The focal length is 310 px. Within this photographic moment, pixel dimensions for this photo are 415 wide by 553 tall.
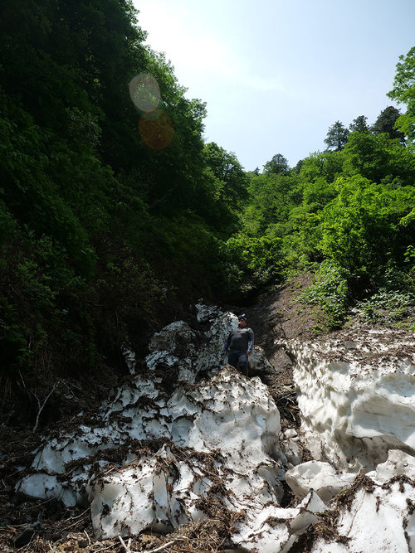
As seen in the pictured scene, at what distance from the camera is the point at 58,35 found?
32.5ft

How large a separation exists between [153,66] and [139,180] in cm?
745

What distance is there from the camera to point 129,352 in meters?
6.98

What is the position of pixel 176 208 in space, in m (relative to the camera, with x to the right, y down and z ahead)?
(-1.52, -3.32, 14.90)

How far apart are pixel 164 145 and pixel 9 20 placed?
705 cm

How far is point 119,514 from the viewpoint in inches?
86.0

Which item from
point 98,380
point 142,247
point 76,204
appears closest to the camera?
point 98,380

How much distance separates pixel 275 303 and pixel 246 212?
1649 cm

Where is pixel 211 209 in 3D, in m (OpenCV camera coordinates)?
(0.21, -3.72, 16.92)

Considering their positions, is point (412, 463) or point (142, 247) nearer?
point (412, 463)

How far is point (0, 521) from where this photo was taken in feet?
7.64

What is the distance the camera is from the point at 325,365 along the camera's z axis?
406cm

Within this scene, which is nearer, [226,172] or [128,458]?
[128,458]

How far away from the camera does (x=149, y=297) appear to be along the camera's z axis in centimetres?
764

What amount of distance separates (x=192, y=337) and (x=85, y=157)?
5.34 m

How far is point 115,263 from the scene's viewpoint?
7.64 m

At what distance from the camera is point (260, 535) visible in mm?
2111

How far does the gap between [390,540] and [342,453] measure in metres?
1.77

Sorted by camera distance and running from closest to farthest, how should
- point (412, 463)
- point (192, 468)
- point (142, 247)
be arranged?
point (412, 463) → point (192, 468) → point (142, 247)

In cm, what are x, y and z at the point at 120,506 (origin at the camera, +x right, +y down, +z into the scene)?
(-63, 168, 222)

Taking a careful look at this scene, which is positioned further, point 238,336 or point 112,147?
point 112,147

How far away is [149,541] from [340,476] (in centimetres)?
175

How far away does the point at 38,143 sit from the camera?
5.53 meters
